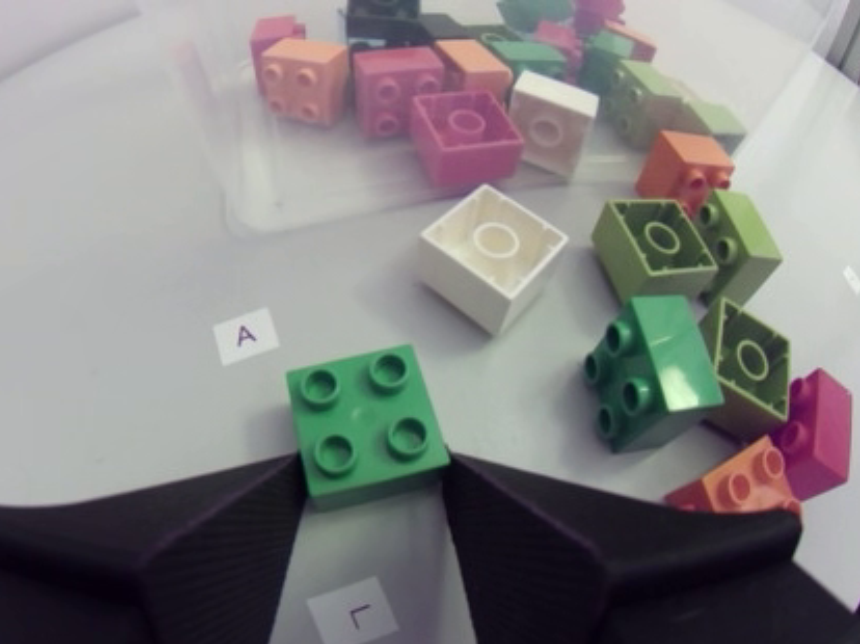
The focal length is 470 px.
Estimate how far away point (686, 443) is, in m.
0.12
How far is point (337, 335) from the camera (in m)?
0.14
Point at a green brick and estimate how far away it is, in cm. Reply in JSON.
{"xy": [362, 412], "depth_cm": 10.2}
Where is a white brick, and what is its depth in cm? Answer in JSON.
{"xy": [491, 246], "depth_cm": 13.0}
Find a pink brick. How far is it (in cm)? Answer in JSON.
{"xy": [464, 133], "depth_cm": 13.6}
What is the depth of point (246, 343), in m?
0.14
